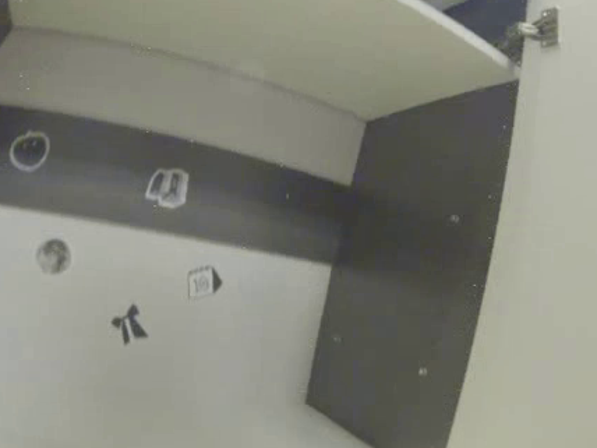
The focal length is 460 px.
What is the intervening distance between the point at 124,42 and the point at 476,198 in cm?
44.5

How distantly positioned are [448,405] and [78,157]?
0.470m

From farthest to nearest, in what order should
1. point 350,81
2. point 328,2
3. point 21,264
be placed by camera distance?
point 350,81
point 21,264
point 328,2

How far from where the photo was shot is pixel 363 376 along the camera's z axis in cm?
45.5

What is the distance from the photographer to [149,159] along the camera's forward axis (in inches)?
19.12

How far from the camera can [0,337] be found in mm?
401

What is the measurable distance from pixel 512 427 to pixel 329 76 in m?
0.462

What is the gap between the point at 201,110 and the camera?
1.687 ft

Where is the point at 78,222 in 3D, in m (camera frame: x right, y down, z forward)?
(-0.240, -0.013, 0.448)

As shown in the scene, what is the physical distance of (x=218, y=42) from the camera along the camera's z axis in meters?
0.468

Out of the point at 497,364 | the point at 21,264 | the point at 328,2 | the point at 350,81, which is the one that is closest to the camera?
the point at 497,364

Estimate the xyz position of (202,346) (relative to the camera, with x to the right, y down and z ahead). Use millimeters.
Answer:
(-117, 159, 503)

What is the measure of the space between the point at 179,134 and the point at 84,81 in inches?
5.54

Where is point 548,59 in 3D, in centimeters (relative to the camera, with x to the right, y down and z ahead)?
(22.2, -19.2, 35.2)

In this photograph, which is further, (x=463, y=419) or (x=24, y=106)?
(x=24, y=106)

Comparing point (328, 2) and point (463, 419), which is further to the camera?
point (328, 2)

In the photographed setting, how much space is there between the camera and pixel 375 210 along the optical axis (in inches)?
20.92

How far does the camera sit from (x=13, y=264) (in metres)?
0.414

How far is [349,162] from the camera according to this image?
1.974 feet

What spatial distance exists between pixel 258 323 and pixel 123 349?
171 mm

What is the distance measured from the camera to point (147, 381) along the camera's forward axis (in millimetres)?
471

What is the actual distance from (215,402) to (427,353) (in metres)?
0.280

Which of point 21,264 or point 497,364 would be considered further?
point 21,264
